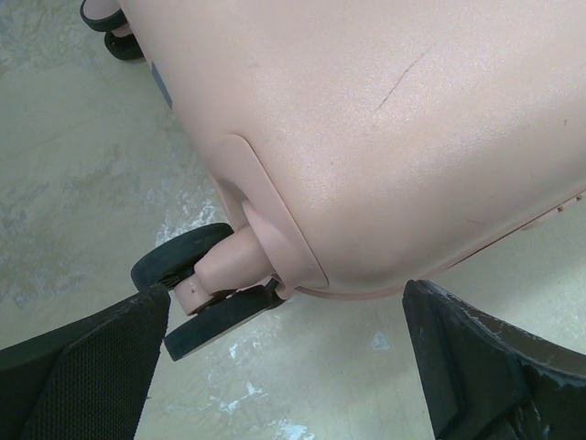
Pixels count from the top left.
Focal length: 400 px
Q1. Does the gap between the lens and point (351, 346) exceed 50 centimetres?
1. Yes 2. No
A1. 2

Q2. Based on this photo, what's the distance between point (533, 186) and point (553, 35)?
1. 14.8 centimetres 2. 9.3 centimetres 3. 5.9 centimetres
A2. 3

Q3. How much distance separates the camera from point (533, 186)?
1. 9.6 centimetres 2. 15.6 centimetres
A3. 2

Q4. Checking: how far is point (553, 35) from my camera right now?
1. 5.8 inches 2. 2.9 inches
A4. 1

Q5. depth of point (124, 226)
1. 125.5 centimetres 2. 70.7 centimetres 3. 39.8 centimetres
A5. 3

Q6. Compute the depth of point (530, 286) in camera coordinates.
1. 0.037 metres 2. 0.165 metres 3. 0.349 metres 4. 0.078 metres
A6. 3

